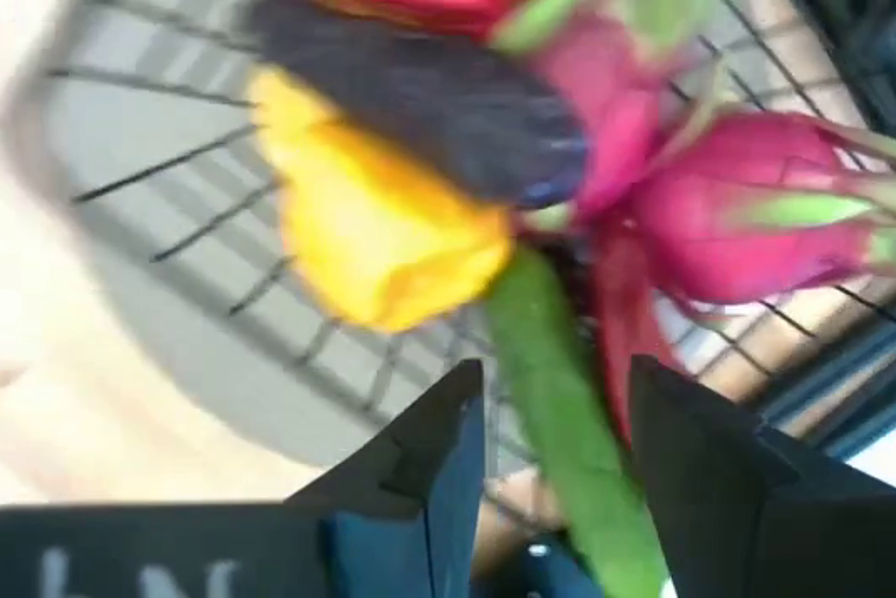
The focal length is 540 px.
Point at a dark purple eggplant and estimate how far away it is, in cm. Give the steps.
Pixel: (432, 89)
Edges: (389, 138), (455, 35)
Size in the image = √((455 - 389)² + (138 - 35)²) = 122 px
Actual size ≈ 3.7 cm
Depth = focal length · actual size / size in the image = 540 · 3.7 / 122 = 16.4 cm
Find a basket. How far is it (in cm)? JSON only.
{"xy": [871, 345], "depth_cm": 31.2}
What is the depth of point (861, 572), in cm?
4.6
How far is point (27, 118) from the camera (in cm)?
26.1
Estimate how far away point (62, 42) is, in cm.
25.0
